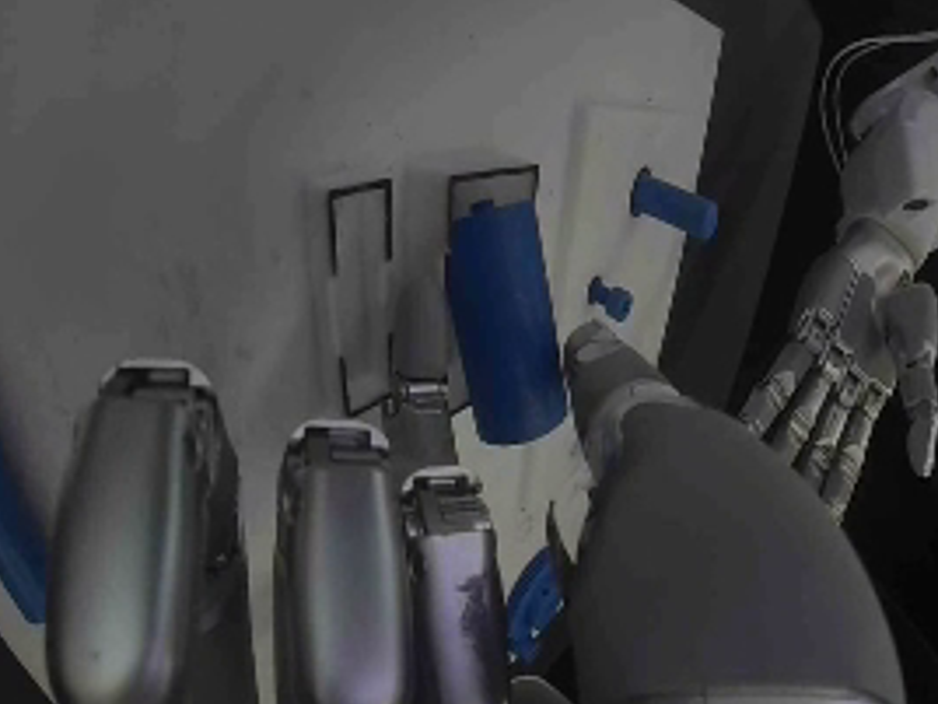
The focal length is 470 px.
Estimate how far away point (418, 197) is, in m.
0.12
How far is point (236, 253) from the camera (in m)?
0.10
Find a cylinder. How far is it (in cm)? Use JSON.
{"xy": [495, 271], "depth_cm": 13.2}
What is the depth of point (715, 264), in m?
0.40
